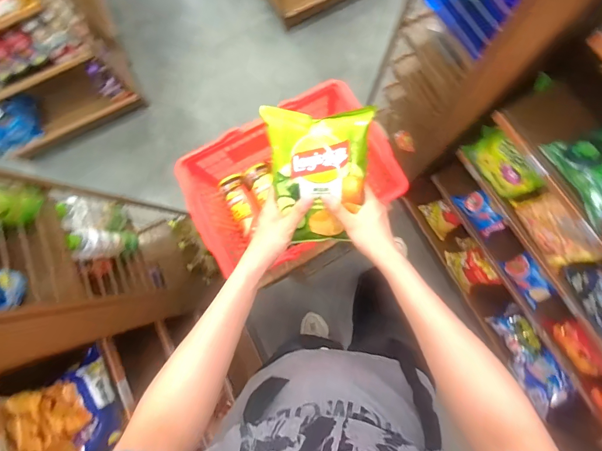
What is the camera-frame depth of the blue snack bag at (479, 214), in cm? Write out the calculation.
Opposite edges: (452, 198), (504, 229)
Actual size across the view ≈ 19.3 cm
Apparent size = √((504 - 452)² + (229 - 198)²) = 61 px
Focal length ≈ 350 px
Depth = focal length · actual size / apparent size = 350 · 19.3 / 61 = 110.7 cm
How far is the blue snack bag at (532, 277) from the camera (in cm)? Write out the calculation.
Opposite edges: (514, 257), (544, 301)
Actual size across the view ≈ 15.9 cm
Apparent size = √((544 - 514)² + (301 - 257)²) = 53 px
Depth = focal length · actual size / apparent size = 350 · 15.9 / 53 = 105.0 cm
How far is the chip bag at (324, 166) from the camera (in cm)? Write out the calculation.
Opposite edges: (300, 111), (300, 243)
Actual size across the view ≈ 20.2 cm
Apparent size = 243 - 111 = 132 px
Depth = focal length · actual size / apparent size = 350 · 20.2 / 132 = 53.6 cm
